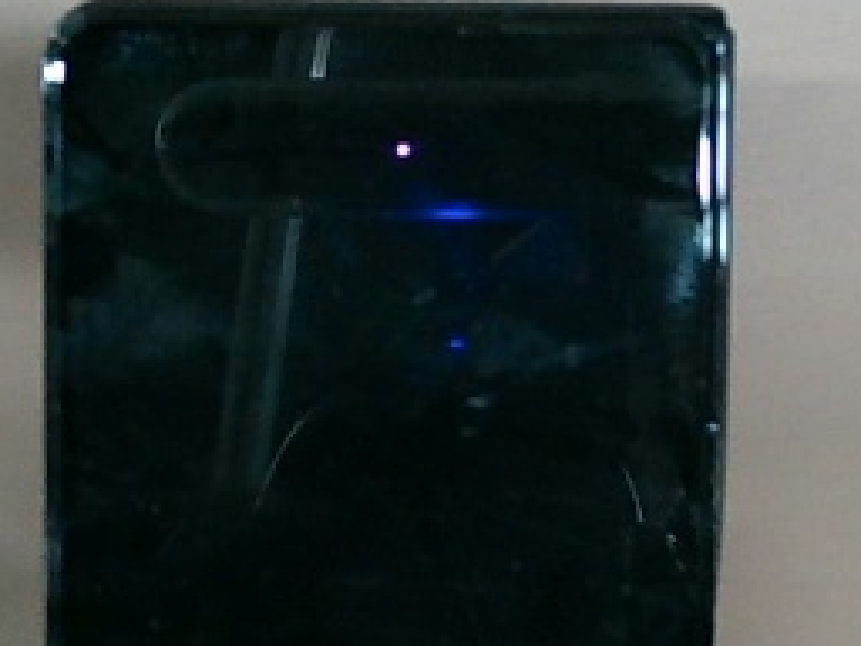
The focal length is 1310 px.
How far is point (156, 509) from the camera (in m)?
0.132
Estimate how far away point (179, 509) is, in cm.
13.2
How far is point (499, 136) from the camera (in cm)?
13.0
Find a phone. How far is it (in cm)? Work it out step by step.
Pixel: (388, 260)
Opposite edges: (48, 501), (718, 501)
Size in pixels = 718 - 48 = 670 px
Actual size ≈ 6.8 cm
Depth = focal length × actual size / size in pixels = 1310 × 6.8 / 670 = 13.3 cm
